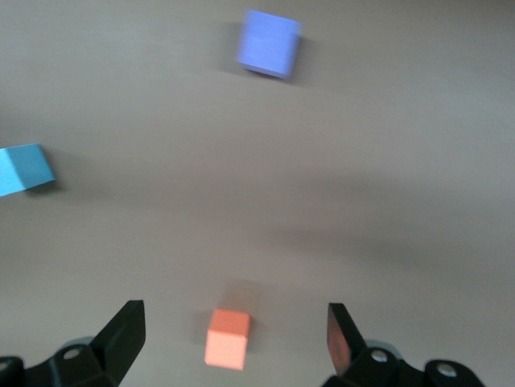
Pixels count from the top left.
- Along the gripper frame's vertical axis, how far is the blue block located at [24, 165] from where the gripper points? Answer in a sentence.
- The up/down move of the end effector in its own frame that lines it up with the blue block located at [24, 165] is 69 millimetres up.
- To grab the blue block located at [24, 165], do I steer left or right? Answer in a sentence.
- For alignment with the blue block located at [24, 165], the direction of travel is left.
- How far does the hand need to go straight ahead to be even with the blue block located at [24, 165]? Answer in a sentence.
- The fingertips would draw level with the blue block located at [24, 165] after a forward move of 292 millimetres.
